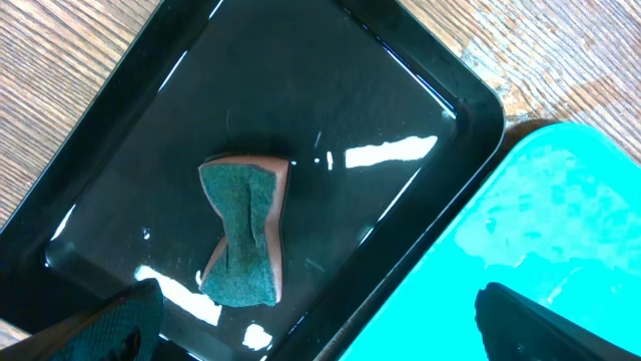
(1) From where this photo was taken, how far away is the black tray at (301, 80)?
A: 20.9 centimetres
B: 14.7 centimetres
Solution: A
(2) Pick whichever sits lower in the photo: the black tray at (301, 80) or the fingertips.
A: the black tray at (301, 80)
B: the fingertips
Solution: B
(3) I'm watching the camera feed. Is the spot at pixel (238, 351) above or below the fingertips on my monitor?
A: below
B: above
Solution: A
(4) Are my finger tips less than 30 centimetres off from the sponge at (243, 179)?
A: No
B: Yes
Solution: B
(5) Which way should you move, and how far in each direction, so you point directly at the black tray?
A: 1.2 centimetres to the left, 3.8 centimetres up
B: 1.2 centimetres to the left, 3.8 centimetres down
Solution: A
